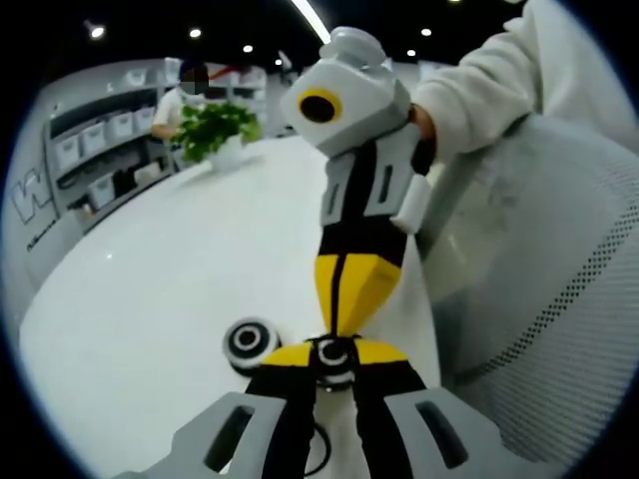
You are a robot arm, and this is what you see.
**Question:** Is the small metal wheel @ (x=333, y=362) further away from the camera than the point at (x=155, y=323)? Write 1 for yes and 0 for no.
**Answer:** 0

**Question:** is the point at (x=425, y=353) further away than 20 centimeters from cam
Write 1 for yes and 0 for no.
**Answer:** 0

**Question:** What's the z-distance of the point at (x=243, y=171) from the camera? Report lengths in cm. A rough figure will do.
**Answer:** 66 centimeters.

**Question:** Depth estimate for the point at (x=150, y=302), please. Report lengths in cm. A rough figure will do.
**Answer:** 18 centimeters.

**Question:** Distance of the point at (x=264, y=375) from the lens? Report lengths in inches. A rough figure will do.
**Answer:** 3 inches.

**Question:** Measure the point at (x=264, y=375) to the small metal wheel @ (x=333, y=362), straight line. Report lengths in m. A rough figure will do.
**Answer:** 0.05 meters.

